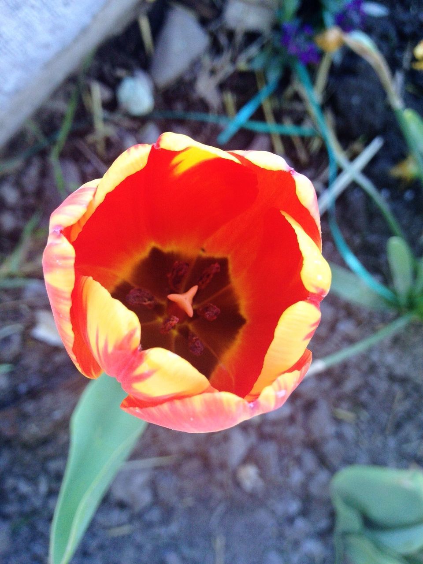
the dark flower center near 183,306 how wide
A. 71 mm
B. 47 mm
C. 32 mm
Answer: C. 32 mm
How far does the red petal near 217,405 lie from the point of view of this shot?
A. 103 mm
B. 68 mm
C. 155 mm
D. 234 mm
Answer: C. 155 mm
